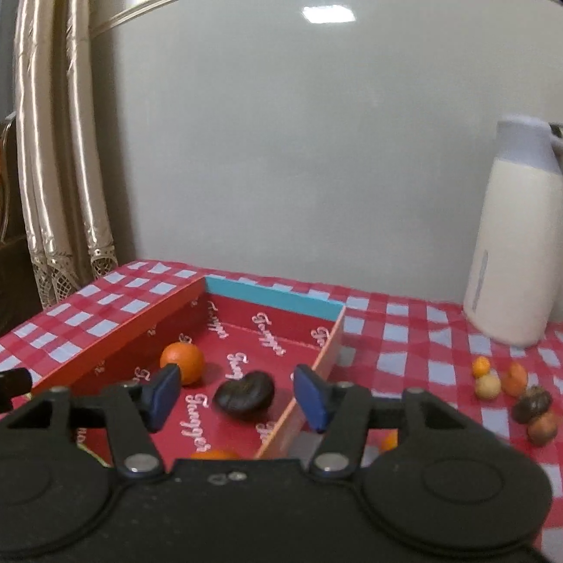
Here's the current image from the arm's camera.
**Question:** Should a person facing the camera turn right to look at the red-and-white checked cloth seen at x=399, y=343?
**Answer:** no

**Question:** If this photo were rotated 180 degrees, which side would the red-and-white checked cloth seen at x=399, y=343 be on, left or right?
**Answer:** left

